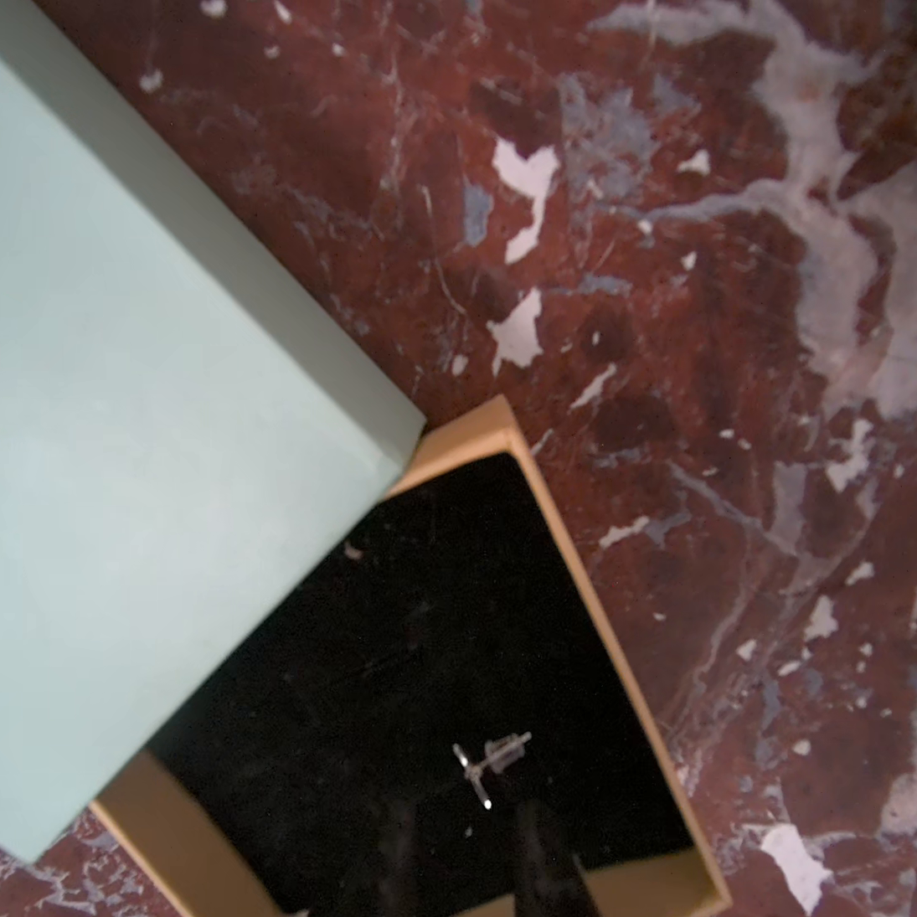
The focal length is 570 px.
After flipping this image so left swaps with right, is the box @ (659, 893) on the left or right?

left

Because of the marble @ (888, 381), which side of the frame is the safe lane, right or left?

left

